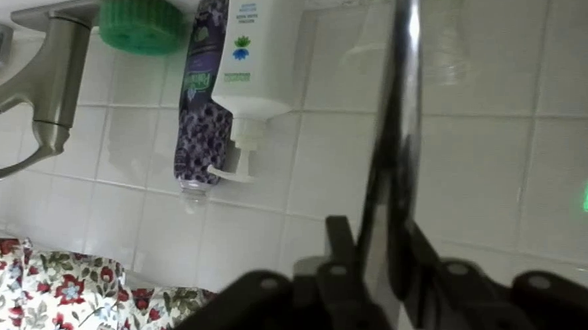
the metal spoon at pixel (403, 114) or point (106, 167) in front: The metal spoon at pixel (403, 114)
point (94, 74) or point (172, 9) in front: Point (172, 9)
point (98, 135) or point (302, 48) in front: Point (302, 48)
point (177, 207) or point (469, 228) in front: Point (469, 228)
